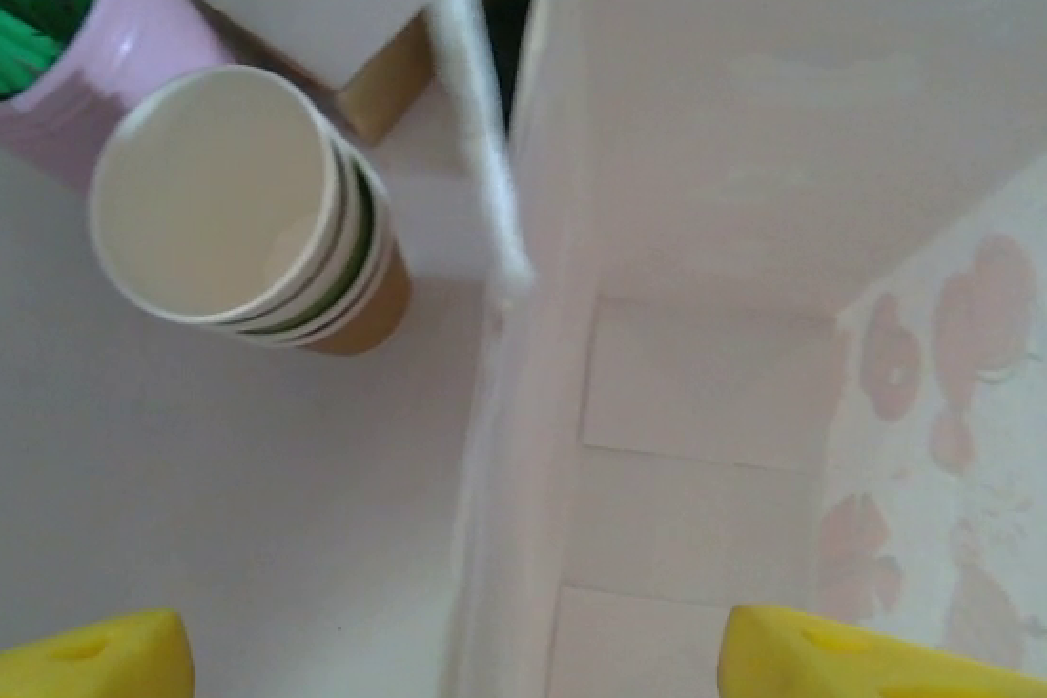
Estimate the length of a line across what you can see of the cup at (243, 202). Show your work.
Actual size: about 10.9 cm
Endpoints: (97, 164), (396, 242)
Size in pixels = sqrt((396 - 97)^2 + (242 - 164)^2) = 309 px
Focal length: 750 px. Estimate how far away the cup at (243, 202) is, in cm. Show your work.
Distance from the camera = focal length * actual size / size in pixels = 750 * 10.9 / 309 = 26.5 cm
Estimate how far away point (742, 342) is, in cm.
35.0
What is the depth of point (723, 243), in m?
0.288
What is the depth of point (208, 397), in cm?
39.8
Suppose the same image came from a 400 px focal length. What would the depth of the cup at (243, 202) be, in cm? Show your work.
Distance from the camera = focal length * actual size / size in pixels = 400 * 10.9 / 309 = 14.1 cm
